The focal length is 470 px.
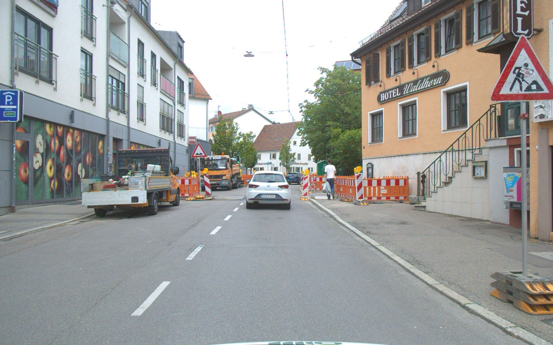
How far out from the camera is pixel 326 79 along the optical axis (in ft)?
123

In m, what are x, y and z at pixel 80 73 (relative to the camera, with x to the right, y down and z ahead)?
(-9.15, -4.17, 21.19)

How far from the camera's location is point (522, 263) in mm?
7479

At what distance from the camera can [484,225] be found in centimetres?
1213

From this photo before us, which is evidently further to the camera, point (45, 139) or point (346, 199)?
point (346, 199)

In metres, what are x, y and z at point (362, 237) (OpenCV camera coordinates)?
(1.89, 1.51, 10.83)

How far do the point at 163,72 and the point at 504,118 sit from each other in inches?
1230

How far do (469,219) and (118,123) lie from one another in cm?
1954

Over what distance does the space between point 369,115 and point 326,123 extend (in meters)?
9.46

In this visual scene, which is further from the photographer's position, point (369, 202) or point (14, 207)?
point (369, 202)

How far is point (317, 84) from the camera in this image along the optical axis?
3441 centimetres

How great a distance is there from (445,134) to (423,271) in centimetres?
1193

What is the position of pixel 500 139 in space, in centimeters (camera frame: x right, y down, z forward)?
(590, -78, 1252)

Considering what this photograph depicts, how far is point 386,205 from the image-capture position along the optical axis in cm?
1801

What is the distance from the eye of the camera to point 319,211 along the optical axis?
57.7 ft

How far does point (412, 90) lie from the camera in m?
20.0

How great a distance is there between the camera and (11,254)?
8.71 metres

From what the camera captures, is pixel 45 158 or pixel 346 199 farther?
pixel 346 199

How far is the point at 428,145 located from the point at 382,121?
4.29m

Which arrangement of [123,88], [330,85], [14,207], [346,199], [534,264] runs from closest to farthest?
1. [534,264]
2. [14,207]
3. [346,199]
4. [123,88]
5. [330,85]

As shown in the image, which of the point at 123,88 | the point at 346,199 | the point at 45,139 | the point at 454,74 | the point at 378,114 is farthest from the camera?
the point at 123,88

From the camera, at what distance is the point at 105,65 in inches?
948

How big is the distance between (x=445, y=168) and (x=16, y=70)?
52.6 feet
